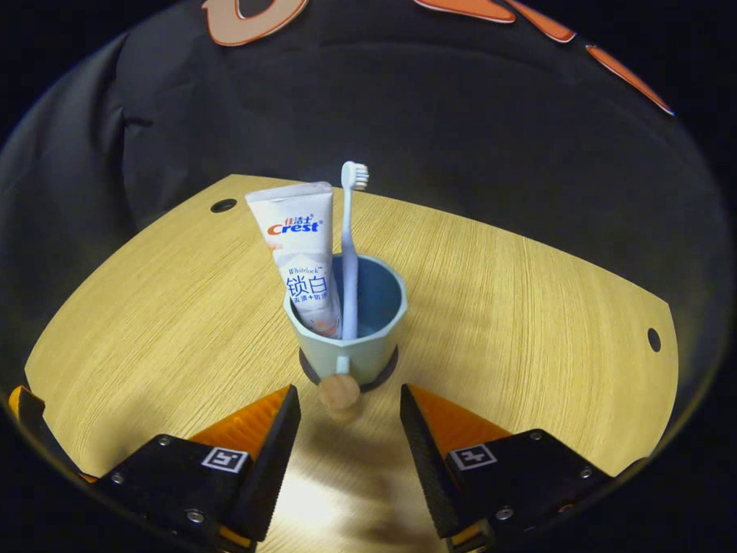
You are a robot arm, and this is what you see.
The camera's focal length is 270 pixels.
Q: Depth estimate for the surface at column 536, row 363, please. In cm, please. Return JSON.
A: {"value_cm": 21.4}
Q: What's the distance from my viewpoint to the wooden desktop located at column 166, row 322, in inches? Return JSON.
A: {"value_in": 9.3}
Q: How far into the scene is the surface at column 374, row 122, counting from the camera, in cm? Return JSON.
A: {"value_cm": 29.5}
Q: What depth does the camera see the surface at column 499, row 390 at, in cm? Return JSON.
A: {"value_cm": 19.7}
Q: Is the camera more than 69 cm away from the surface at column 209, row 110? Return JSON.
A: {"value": false}
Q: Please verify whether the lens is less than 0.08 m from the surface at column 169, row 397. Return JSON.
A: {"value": false}
